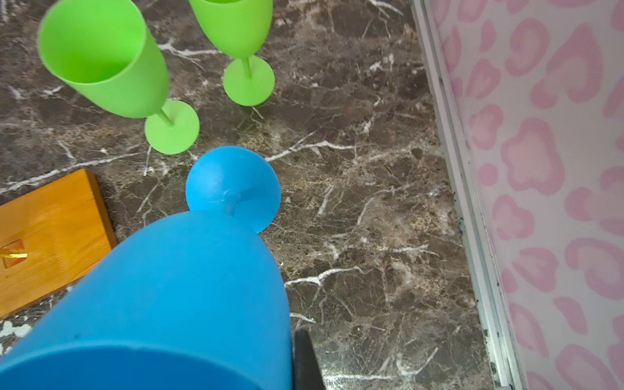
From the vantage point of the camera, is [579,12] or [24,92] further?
[24,92]

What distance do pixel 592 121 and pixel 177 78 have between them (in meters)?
0.494

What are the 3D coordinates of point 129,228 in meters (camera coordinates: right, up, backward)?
(-0.238, -0.041, -0.333)

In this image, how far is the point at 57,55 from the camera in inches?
8.06

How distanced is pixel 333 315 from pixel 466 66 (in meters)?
0.410

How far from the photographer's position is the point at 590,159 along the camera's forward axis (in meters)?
0.307

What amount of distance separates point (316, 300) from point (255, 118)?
0.808 feet

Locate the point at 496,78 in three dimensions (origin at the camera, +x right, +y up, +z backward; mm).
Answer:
(255, 153, -400)

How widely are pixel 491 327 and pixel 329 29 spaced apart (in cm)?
45.1

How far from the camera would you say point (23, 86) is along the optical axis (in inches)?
13.73

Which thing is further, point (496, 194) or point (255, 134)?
point (496, 194)

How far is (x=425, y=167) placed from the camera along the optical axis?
1.295 ft

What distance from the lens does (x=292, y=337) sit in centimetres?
8.6

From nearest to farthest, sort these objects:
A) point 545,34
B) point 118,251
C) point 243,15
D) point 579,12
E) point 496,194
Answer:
1. point 118,251
2. point 243,15
3. point 579,12
4. point 545,34
5. point 496,194

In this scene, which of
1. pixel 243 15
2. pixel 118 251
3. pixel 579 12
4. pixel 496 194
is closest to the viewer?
pixel 118 251

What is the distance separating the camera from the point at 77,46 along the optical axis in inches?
8.68

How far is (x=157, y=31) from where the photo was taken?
0.386 meters

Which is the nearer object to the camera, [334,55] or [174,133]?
[174,133]

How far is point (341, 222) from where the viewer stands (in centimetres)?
36.7

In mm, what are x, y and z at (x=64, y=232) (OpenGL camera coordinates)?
(-302, -42, -303)

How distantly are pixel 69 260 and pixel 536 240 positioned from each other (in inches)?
22.88

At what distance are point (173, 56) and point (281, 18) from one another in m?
0.172

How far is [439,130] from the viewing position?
408mm
